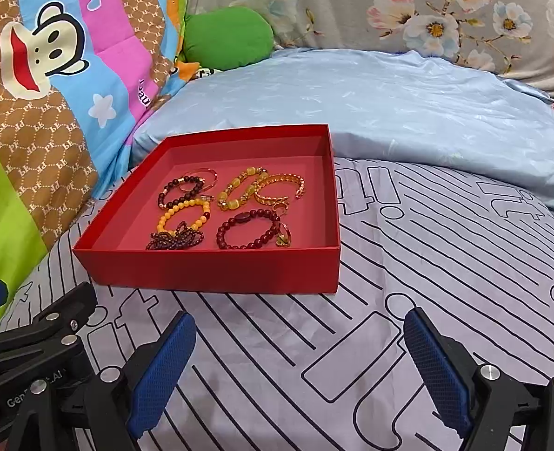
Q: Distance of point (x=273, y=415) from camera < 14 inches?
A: Yes.
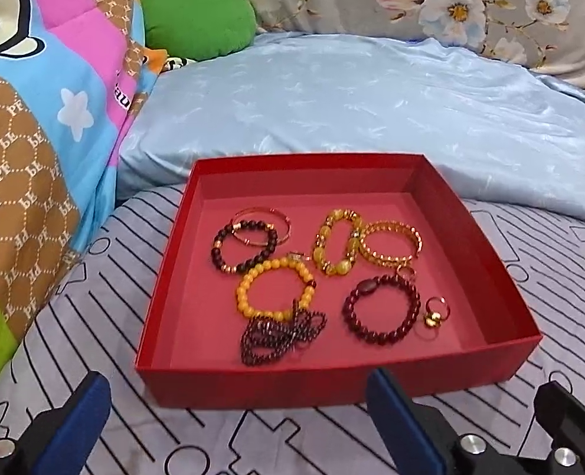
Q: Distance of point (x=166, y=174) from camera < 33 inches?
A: Yes.
